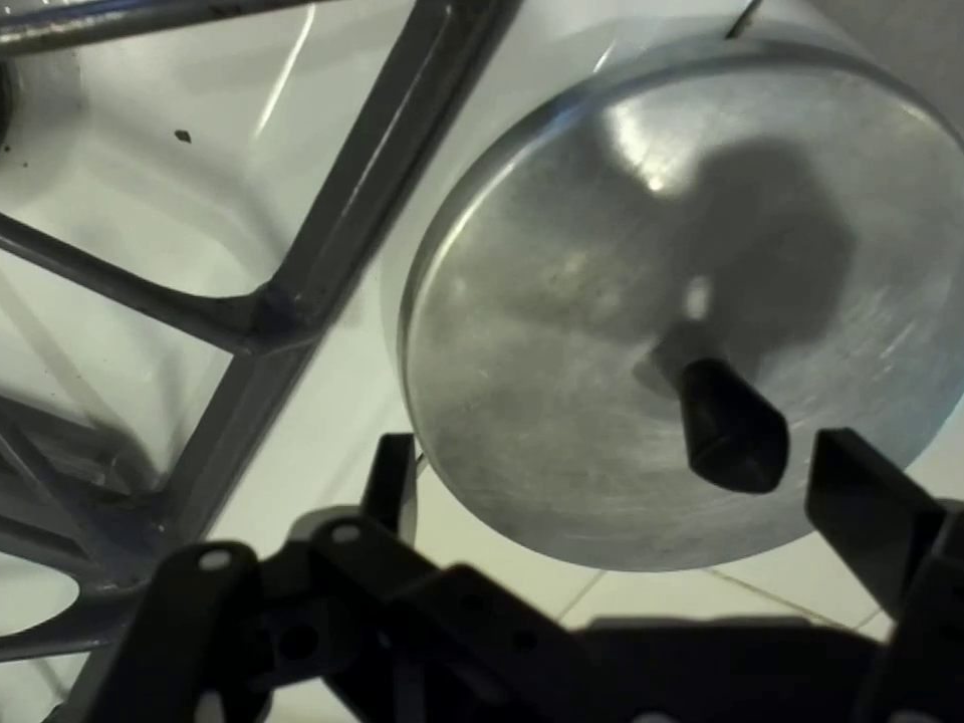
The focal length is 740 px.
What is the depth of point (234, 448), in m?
0.234
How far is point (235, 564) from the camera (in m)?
0.106
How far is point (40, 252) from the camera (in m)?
0.171
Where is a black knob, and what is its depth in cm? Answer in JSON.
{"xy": [734, 427], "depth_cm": 16.3}
